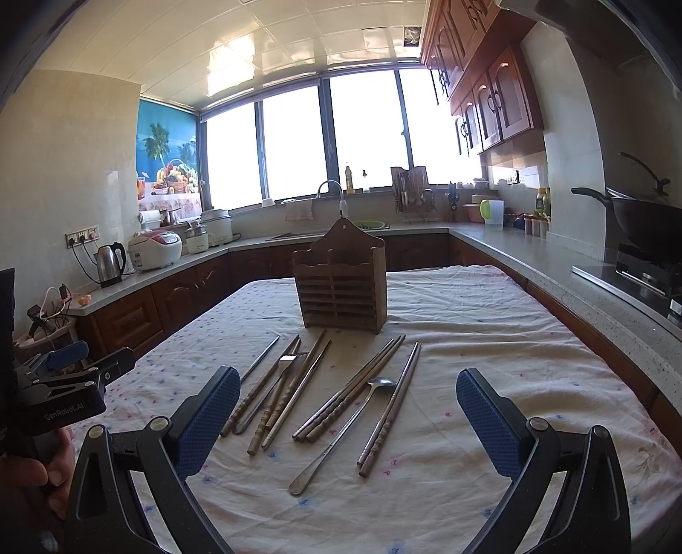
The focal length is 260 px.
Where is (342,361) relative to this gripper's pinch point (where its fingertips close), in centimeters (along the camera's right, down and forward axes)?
(-0.7, 5.9, 22.5)

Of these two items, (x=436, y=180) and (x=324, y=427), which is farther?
(x=436, y=180)

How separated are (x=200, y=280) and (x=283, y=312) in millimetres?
1108

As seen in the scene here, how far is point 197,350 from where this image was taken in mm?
410

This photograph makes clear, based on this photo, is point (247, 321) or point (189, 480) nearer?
point (189, 480)

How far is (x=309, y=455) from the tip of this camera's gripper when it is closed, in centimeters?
13.9

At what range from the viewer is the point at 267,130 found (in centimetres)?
204.7

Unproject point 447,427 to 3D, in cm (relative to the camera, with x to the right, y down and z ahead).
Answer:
(9.7, 12.9, 21.5)

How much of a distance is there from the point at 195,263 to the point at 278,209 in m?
0.979

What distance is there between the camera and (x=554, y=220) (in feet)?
2.451

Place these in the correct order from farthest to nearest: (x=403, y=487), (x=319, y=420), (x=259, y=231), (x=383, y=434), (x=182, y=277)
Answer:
1. (x=259, y=231)
2. (x=182, y=277)
3. (x=319, y=420)
4. (x=383, y=434)
5. (x=403, y=487)

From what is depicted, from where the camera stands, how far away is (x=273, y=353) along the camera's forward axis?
1.291ft

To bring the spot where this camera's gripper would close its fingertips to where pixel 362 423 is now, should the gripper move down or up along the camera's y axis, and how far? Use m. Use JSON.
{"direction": "down", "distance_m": 0.095}

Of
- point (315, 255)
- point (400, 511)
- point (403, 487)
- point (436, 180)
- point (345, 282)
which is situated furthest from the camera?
point (436, 180)

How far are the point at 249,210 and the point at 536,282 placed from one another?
2209 millimetres

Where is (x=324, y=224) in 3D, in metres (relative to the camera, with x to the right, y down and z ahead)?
(-0.174, -0.536, 2.029)

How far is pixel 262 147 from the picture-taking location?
208.8 centimetres

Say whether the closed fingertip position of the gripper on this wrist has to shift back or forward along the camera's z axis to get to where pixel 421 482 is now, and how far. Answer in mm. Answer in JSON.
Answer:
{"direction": "forward", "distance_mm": 34}

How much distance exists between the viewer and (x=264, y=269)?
165.9 cm

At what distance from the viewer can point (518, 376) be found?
0.856ft

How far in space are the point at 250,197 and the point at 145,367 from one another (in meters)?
2.243

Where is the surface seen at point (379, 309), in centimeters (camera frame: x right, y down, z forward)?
(5.3, 2.8, 42.6)

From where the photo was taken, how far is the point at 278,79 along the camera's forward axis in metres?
1.802

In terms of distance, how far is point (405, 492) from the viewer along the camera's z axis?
6.14 inches

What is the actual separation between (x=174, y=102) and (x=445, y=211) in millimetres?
2617

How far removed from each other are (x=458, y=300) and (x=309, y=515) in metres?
0.474

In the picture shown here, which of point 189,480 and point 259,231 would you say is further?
point 259,231
